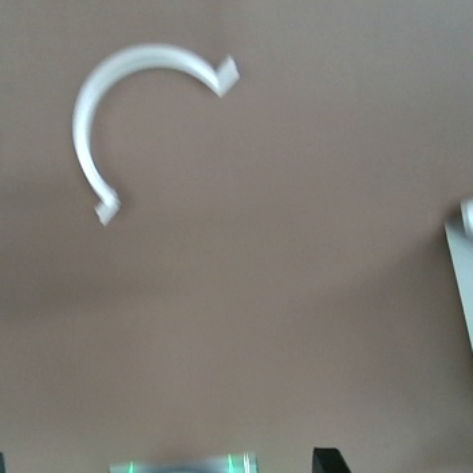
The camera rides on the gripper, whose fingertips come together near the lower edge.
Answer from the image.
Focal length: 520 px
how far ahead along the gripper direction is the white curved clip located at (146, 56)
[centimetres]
34.0 centimetres
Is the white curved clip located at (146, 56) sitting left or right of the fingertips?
left
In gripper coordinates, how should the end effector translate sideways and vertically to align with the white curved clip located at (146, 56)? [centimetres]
left by 3.5 centimetres and up by 22.7 centimetres
